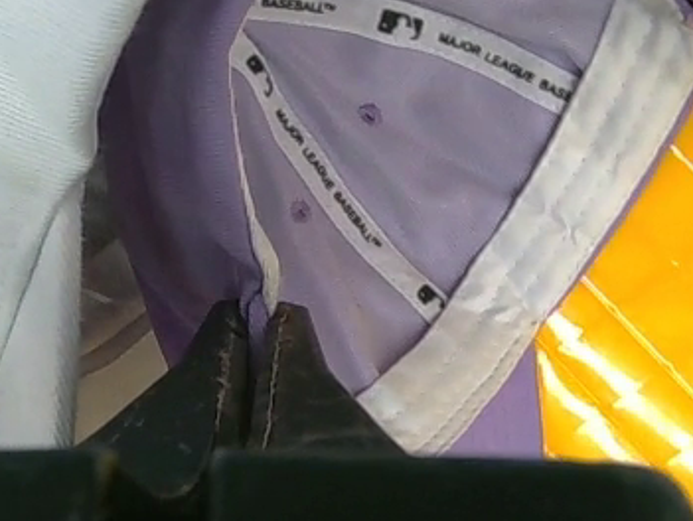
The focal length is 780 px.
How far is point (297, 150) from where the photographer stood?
0.23 m

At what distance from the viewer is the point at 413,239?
0.810ft

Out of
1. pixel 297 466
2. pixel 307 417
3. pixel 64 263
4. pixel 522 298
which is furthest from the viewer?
pixel 522 298

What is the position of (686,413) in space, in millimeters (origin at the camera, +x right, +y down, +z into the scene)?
(117, 52, 276)

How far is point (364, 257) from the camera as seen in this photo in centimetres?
24.5

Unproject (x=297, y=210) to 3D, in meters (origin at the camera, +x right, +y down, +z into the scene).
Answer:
(-0.015, -0.015, 0.232)

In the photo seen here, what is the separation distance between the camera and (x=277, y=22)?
0.733 feet

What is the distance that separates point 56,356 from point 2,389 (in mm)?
14

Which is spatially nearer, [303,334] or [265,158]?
[303,334]

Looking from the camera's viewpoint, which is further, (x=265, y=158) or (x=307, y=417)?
(x=265, y=158)

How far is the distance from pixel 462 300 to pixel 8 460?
0.735ft

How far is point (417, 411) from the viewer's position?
244 millimetres

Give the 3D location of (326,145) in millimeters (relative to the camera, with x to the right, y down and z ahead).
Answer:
(-6, -35, 235)

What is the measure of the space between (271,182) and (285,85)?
0.095 ft

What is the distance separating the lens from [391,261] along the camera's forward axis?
24.7 centimetres

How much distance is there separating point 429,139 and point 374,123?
0.058ft

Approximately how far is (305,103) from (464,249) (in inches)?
2.70

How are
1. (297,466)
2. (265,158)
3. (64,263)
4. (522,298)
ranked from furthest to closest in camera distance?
(522,298), (265,158), (64,263), (297,466)

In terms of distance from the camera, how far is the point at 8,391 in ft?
0.40

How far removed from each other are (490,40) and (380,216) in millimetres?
62

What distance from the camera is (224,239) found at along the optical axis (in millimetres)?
137

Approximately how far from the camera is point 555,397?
28.6 cm
